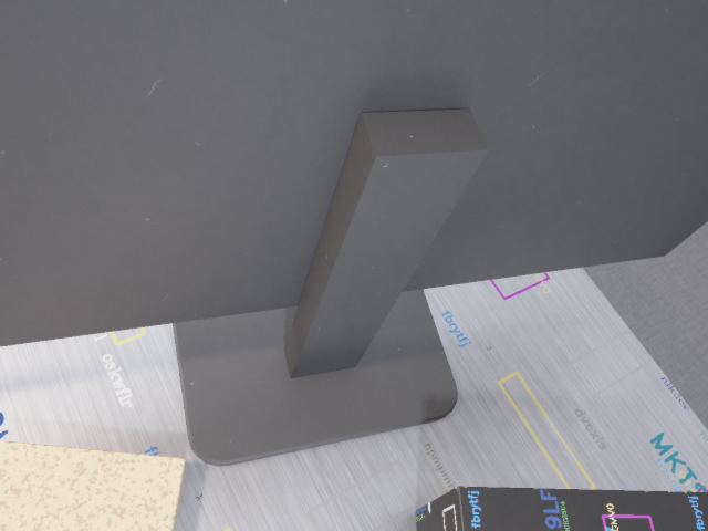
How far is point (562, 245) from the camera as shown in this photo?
46.6 centimetres

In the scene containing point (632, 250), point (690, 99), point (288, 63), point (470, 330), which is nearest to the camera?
point (288, 63)

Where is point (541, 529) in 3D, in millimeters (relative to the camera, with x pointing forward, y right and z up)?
(392, 118, -167)

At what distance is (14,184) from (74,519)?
241 mm

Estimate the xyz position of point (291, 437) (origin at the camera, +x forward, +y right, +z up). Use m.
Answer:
(0.467, -0.047, -0.129)

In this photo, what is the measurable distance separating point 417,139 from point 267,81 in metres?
0.071

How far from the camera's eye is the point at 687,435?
0.558 meters

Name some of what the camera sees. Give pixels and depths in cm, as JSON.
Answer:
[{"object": "monitor", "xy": [330, 184], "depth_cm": 32.1}]

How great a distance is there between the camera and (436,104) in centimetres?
28.7

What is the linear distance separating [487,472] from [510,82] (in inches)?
12.98

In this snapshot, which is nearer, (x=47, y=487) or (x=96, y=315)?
(x=96, y=315)

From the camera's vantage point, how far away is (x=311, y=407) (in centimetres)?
48.3

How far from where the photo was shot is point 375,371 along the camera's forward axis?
0.510 meters

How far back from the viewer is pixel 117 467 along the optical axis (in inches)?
16.46

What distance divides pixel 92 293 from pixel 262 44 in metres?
0.195

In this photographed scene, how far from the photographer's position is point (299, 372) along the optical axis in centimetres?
48.2

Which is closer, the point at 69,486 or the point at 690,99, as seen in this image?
the point at 690,99

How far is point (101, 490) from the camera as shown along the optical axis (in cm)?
40.9
